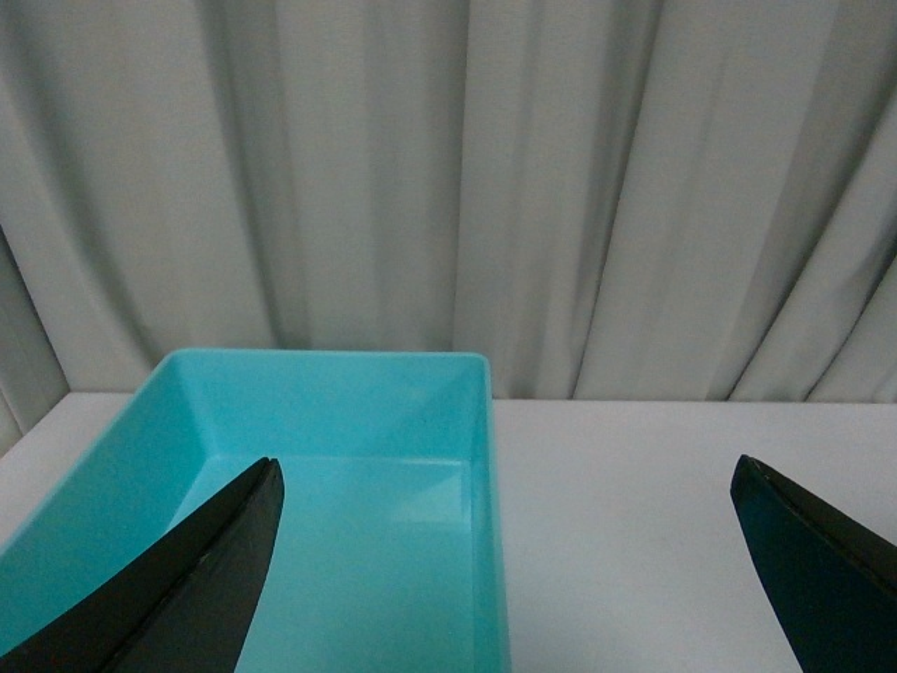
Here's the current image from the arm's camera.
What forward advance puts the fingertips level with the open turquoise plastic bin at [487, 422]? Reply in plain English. That'd be 8.1 inches.
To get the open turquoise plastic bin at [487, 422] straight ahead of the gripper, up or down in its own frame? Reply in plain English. It's down.
